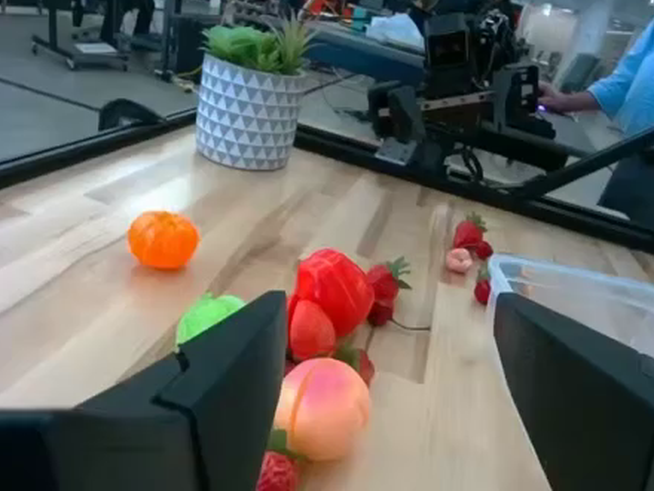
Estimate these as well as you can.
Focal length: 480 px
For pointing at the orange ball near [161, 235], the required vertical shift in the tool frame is down.
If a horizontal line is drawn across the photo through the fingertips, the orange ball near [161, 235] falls above it.
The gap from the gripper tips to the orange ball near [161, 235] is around 11.9 inches.
